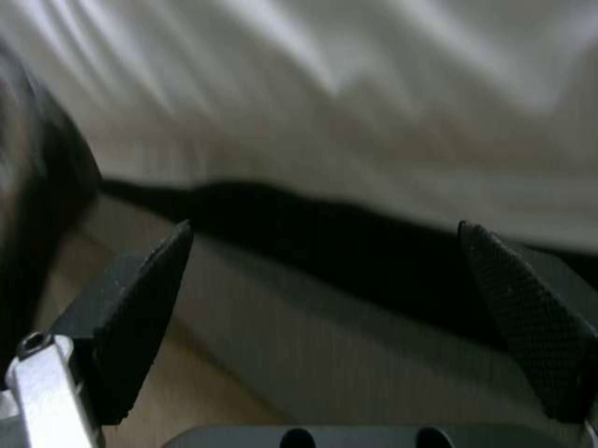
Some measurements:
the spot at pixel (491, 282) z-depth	0.100 m.
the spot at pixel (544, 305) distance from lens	0.080 m.
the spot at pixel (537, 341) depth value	0.082 m.
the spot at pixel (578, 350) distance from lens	0.071 m.
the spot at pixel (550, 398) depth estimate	0.078 m.
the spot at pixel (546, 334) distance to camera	0.079 m.
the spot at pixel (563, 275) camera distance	0.083 m.
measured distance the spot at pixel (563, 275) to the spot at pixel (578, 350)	0.019 m.
